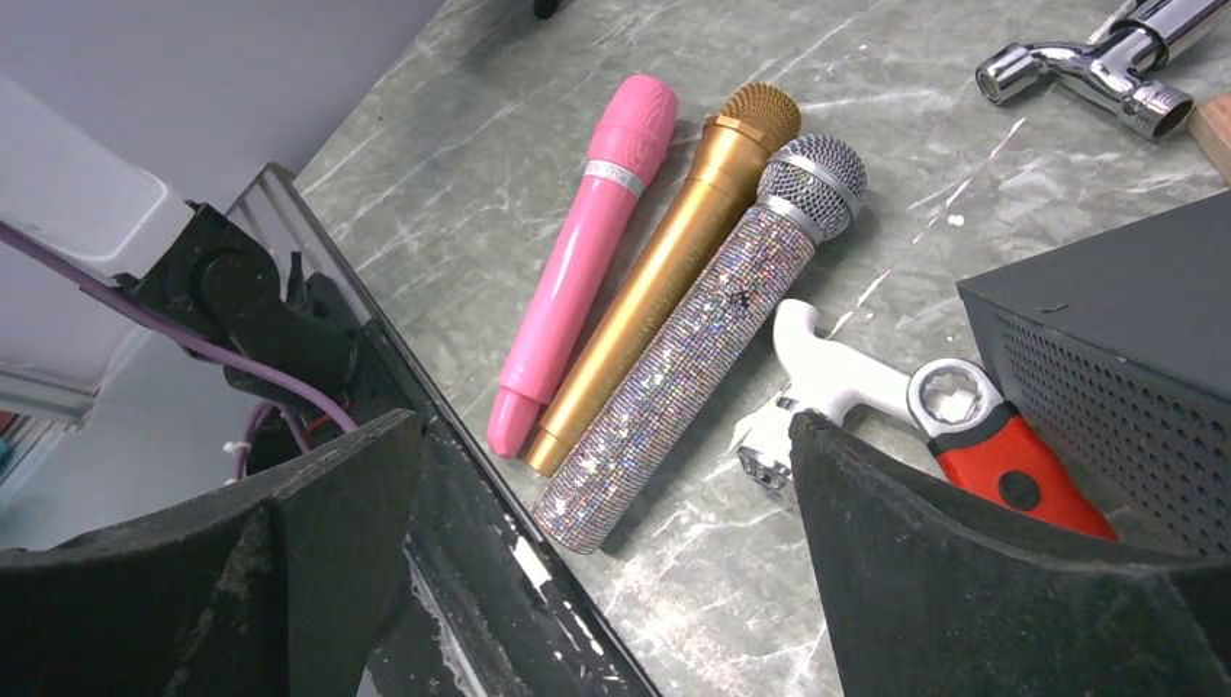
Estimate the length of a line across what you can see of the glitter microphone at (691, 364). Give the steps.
True size ~ 22.6 cm
Endpoints: (568, 546), (844, 142)
Size in pixels = sqrt((844 - 568)**2 + (546 - 142)**2) = 489 px
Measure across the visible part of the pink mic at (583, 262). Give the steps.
True size ~ 23.1 cm
Endpoints: (508, 456), (654, 79)
Size in pixels = sqrt((654 - 508)**2 + (456 - 79)**2) = 404 px
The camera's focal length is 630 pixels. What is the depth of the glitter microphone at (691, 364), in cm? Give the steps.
Depth = focal length * true size / size in pixels = 630 * 22.6 / 489 = 29.1 cm
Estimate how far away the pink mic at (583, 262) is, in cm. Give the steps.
Depth = focal length * true size / size in pixels = 630 * 23.1 / 404 = 36.0 cm
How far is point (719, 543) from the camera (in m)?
0.293
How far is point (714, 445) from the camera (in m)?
0.312
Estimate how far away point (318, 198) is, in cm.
56.5
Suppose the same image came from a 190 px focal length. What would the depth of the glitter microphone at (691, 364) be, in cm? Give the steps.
Depth = focal length * true size / size in pixels = 190 * 22.6 / 489 = 8.8 cm
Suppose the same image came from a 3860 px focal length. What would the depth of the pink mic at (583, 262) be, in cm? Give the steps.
Depth = focal length * true size / size in pixels = 3860 * 23.1 / 404 = 220.7 cm
